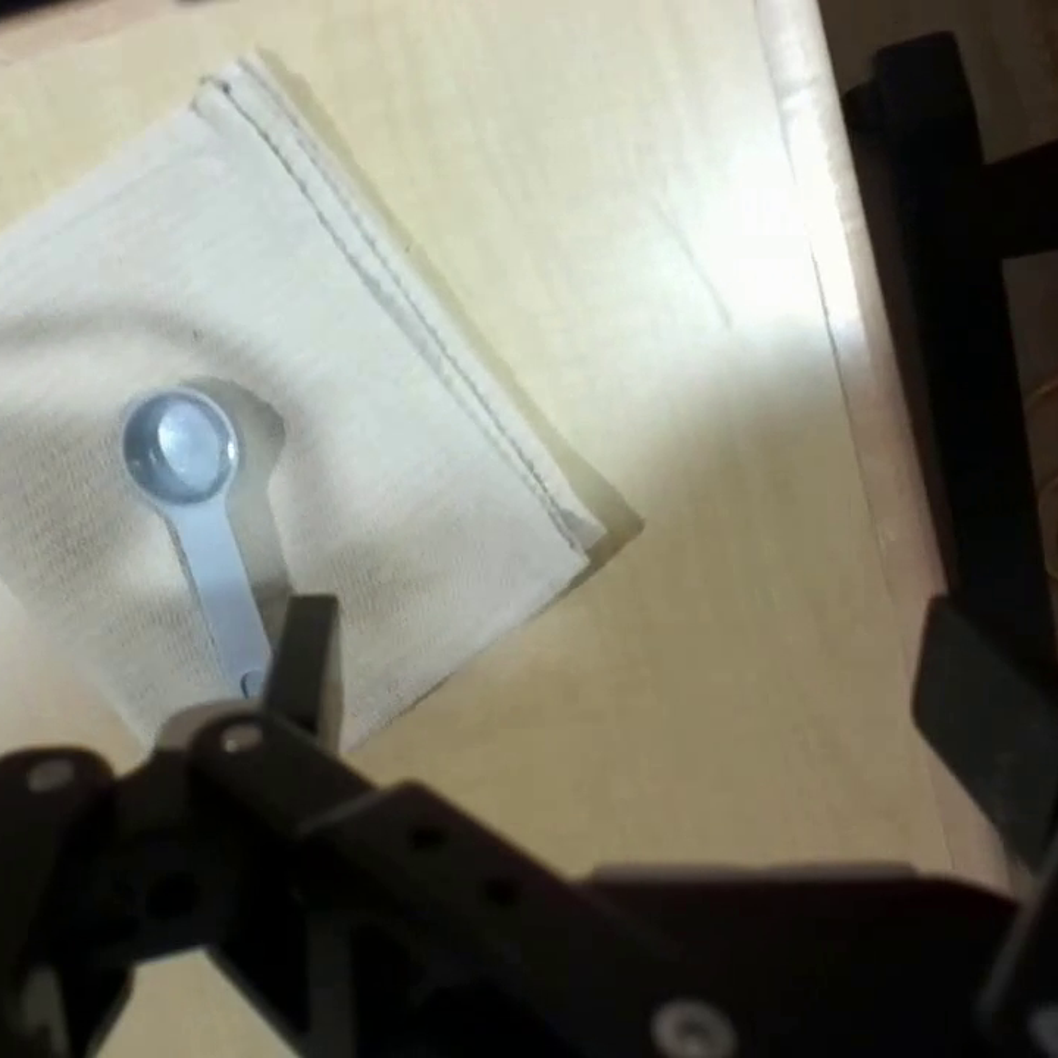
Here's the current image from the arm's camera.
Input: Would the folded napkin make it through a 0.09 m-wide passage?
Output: Nope
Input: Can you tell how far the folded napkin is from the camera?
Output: 0.384 m
